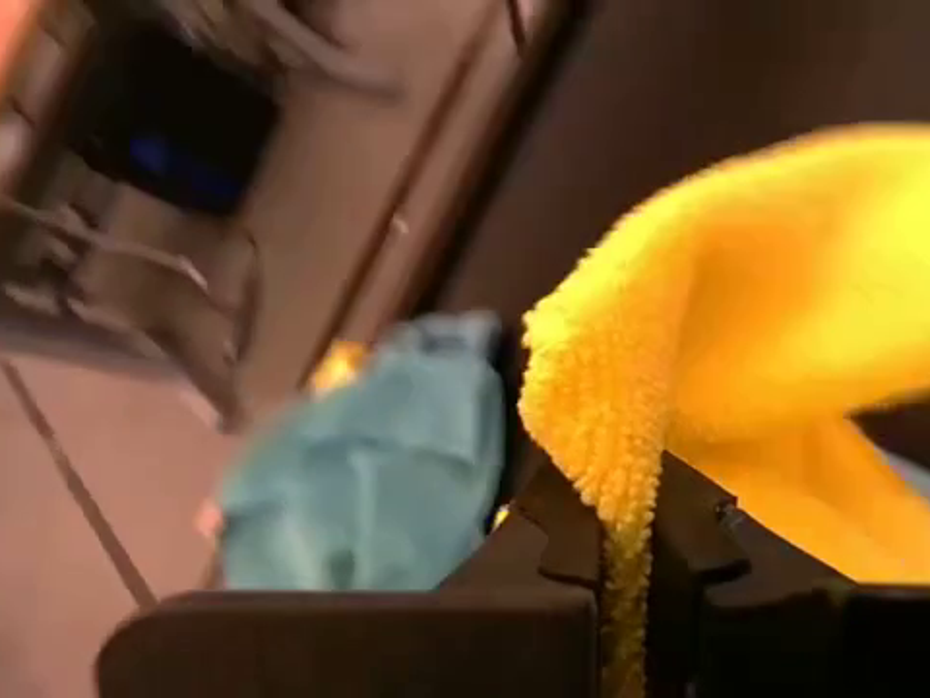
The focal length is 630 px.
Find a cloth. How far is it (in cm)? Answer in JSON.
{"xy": [359, 493], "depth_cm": 39.5}
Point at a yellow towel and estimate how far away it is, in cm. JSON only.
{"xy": [845, 272], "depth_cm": 13.5}
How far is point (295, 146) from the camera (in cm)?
216.0
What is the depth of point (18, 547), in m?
2.377
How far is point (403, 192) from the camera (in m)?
1.810
